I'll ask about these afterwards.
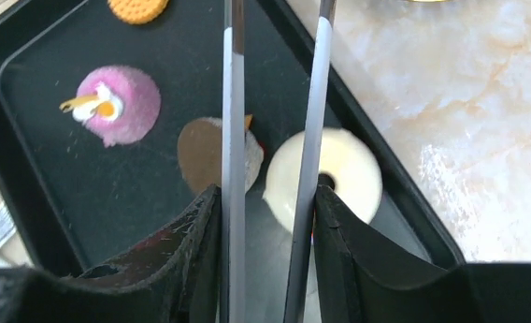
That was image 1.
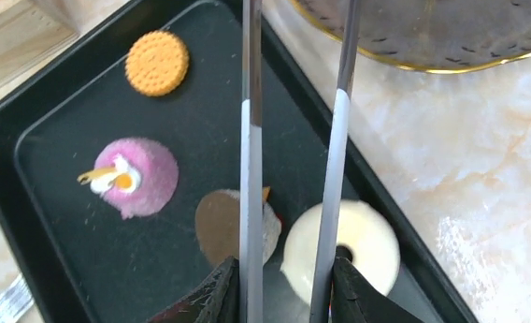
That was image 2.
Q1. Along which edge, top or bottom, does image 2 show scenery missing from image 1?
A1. top

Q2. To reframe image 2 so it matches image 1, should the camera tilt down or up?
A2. down

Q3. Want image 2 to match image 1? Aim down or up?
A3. down

